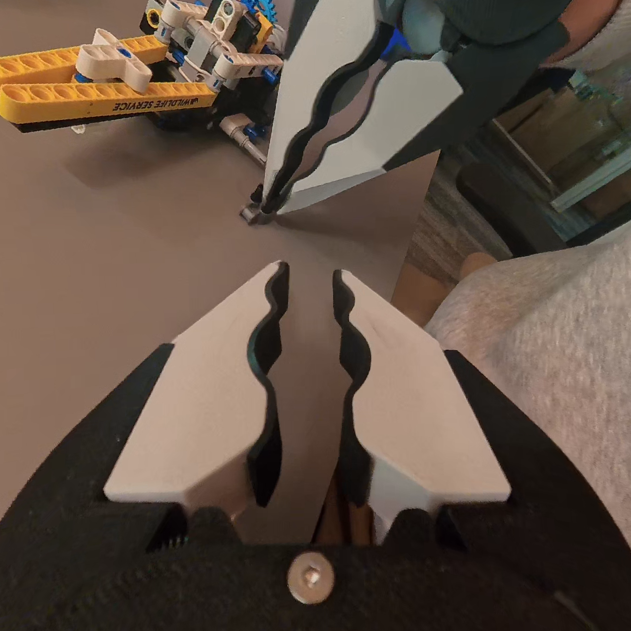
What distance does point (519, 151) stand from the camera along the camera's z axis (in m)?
3.588

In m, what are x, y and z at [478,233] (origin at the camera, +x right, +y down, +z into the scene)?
(0.928, -0.461, 2.219)

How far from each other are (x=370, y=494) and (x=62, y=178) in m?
0.168

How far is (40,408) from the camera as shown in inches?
4.76

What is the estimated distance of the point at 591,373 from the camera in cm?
17.8

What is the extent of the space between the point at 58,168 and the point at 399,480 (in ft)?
0.574

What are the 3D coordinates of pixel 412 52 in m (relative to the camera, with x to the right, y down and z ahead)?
(0.037, -0.100, 0.148)

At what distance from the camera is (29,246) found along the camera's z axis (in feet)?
0.461

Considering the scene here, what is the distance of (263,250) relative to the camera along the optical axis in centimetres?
20.7

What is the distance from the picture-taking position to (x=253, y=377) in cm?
8.6

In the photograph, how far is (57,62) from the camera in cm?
13.5

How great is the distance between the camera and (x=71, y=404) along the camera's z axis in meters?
0.126

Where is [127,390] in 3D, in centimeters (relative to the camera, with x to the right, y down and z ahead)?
(-3.9, 1.6, 8.3)

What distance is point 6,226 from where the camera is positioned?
139 mm

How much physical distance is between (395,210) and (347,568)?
291 mm
